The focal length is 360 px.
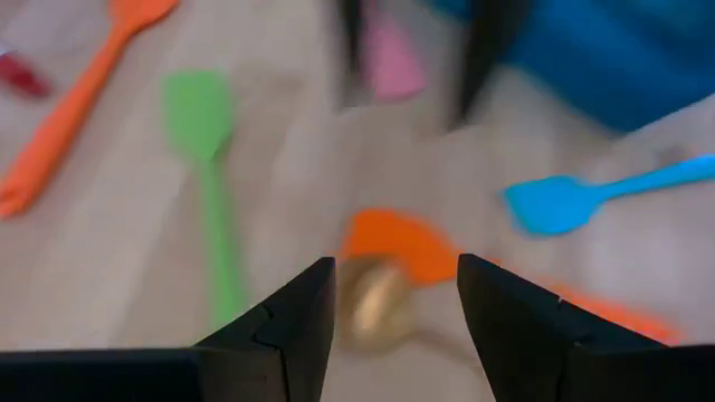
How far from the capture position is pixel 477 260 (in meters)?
0.10

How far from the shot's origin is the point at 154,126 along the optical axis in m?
0.22

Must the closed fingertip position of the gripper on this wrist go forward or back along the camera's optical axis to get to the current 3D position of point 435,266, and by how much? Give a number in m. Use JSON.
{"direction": "forward", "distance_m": 0.103}

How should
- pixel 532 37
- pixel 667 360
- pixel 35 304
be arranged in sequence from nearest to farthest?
pixel 667 360 < pixel 35 304 < pixel 532 37

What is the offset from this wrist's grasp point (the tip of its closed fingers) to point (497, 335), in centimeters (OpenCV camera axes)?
(2.1, 1.1, -2.8)

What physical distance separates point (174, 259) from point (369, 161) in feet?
0.42

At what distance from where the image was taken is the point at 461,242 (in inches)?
8.87

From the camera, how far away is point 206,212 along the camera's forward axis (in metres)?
0.20

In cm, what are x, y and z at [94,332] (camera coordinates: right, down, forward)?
(-12.9, 6.2, 17.4)

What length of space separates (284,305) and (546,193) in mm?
226

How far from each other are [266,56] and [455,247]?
0.602 ft

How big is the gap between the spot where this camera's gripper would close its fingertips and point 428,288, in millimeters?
110

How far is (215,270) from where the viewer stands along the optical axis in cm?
18.9

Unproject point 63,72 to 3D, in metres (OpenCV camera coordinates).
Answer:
(-0.185, -0.083, 0.223)

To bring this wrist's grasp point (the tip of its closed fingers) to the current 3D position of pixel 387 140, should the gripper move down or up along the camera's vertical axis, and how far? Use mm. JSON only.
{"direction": "up", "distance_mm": 63}

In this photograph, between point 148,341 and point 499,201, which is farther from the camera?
point 499,201

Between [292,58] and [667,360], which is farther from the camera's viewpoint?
[292,58]

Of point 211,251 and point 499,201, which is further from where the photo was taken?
point 499,201

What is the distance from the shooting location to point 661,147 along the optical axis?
28.7cm

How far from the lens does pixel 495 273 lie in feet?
0.30

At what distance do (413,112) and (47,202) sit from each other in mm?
226

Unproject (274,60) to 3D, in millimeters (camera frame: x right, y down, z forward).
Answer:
(-61, -101, 254)

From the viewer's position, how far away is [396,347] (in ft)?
0.64

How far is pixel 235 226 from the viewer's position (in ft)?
0.67

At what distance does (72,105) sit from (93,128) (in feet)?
0.06

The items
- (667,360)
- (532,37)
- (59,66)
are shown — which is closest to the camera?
(667,360)

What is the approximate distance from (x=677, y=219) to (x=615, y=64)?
12.3 centimetres
